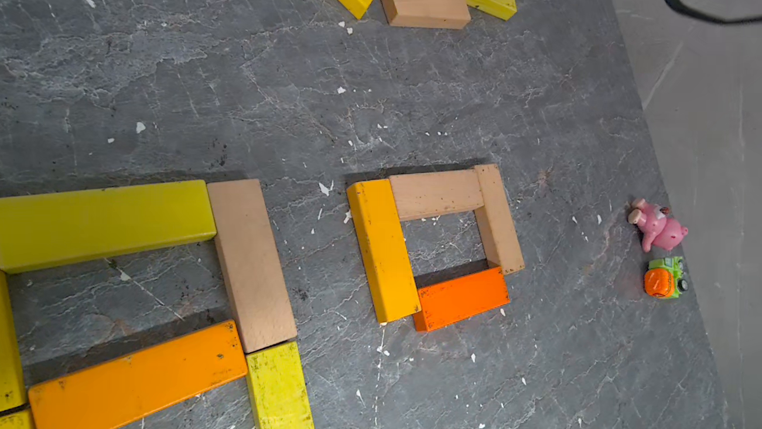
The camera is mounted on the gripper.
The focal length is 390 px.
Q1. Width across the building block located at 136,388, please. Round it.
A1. 1 inch

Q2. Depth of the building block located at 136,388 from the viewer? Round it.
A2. 7 inches

